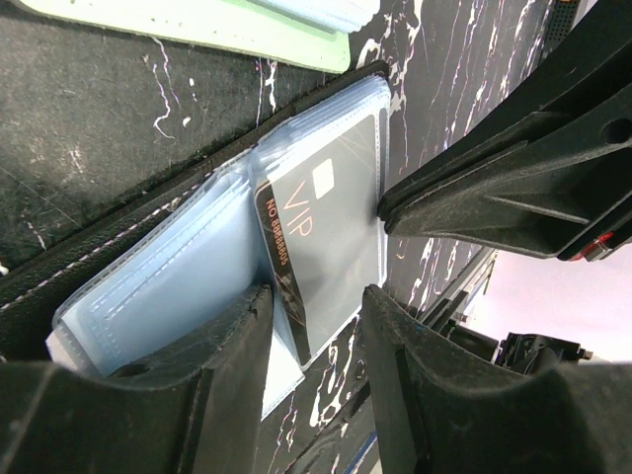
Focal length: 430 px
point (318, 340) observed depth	0.17 metres.
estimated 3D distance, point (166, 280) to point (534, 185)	0.14 metres.
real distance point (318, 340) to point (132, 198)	0.10 metres.
